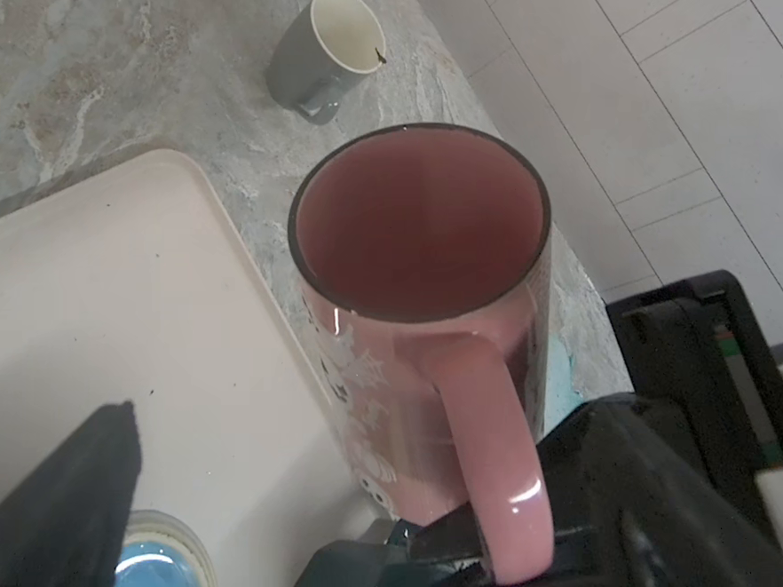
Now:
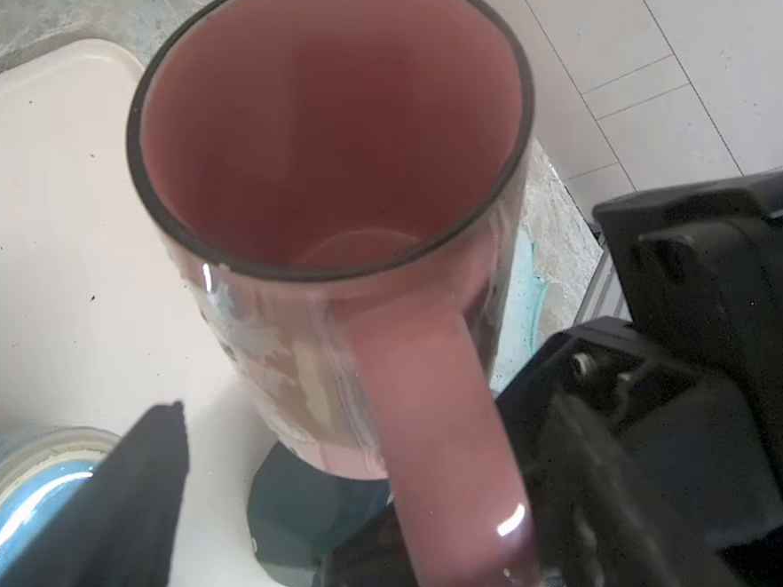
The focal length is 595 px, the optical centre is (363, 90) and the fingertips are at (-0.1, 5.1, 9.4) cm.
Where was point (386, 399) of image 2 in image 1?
[455, 413]
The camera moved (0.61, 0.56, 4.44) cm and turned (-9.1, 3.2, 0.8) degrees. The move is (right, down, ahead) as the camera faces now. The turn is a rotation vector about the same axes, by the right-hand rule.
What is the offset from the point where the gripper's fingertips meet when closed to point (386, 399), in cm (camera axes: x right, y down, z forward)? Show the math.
In image 1: (455, 413)
Lens distortion: small, but non-square pixels can throw off triangulation
Depth ≈ 9.1 cm
Right of the camera ≈ 0.4 cm
Down from the camera ≈ 4.4 cm
Offset = (right, down, depth) − fingertips = (0.4, 4.4, 9.1) − (-0.1, 5.1, 9.4) = (0.5, -0.7, -0.3) cm
Between the fingers? yes
